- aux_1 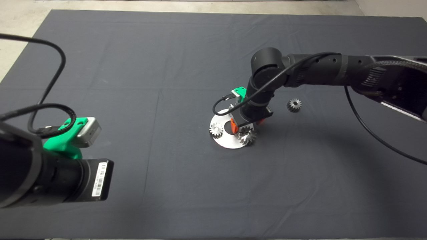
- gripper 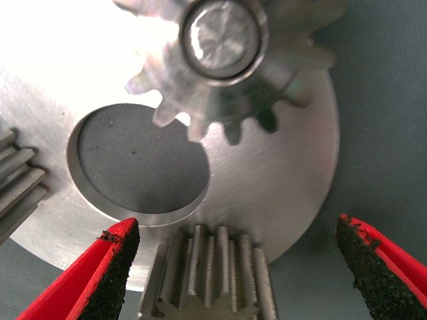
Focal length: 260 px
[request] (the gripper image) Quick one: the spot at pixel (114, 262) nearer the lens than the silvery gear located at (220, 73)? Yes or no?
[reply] No.
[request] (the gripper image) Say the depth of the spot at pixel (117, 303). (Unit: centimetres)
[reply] The spot at pixel (117, 303) lies at roughly 7.8 centimeters from the camera.
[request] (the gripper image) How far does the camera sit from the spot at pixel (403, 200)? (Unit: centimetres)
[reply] The spot at pixel (403, 200) has a depth from the camera of 10.1 centimeters.
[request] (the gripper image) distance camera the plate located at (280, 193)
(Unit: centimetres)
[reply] The camera is separated from the plate located at (280, 193) by 9.3 centimeters.
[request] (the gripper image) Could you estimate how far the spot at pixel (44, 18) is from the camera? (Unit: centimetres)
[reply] The spot at pixel (44, 18) lies at roughly 6.7 centimeters from the camera.
